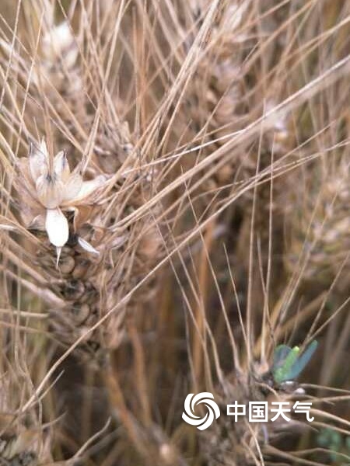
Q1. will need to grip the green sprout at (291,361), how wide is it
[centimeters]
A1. 0.8 centimeters

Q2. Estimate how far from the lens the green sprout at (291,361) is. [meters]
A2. 0.261 meters

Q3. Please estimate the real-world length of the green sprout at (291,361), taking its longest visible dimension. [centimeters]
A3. 1.2 centimeters

